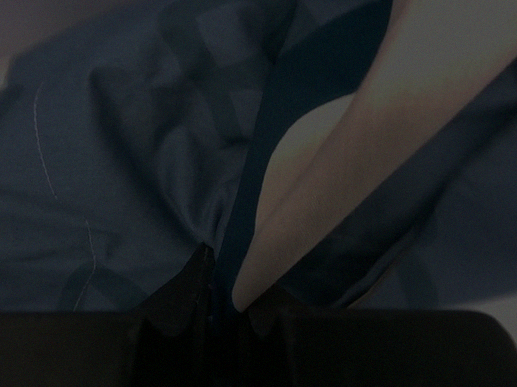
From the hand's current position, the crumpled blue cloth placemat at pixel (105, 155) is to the left.
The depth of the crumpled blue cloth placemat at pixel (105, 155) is 14.9 centimeters.
